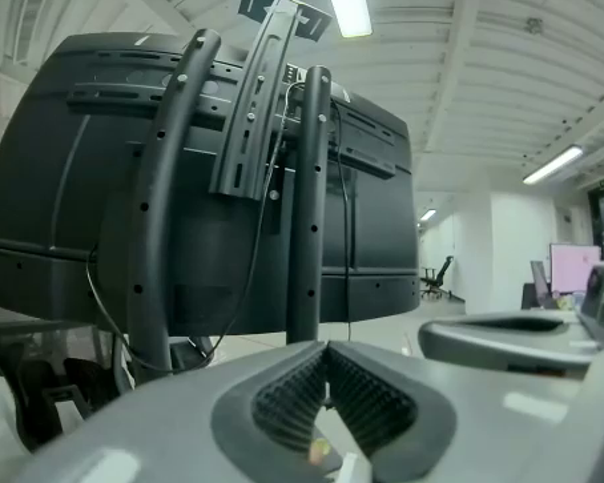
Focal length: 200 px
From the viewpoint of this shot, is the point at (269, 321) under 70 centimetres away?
yep
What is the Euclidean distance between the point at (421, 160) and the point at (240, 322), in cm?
292
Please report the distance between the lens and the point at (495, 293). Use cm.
209
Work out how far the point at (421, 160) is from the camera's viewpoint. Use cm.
234
